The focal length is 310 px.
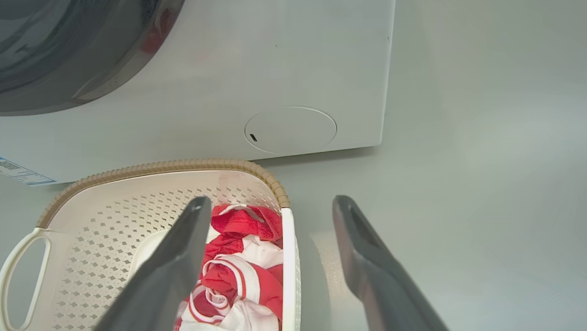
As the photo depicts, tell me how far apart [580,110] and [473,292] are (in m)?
0.278

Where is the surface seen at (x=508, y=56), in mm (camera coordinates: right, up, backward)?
(313, 158, -470)

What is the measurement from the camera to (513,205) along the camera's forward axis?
1.193 ft

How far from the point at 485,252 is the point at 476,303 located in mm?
59

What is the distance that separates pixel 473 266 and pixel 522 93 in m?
0.255

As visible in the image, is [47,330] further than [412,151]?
No

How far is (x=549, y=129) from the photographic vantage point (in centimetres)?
40.0

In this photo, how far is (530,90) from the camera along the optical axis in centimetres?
43.4

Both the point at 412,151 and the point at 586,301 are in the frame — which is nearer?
the point at 586,301

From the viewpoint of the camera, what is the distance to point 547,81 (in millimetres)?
434

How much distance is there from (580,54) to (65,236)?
710mm

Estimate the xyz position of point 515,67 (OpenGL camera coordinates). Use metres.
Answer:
(0.316, 0.139, -0.459)

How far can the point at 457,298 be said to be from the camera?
0.327 metres

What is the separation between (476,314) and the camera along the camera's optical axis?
0.315 meters

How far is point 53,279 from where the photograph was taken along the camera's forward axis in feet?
1.017

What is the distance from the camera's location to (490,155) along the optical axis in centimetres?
40.3

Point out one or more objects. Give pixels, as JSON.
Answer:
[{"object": "basket", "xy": [157, 168]}]
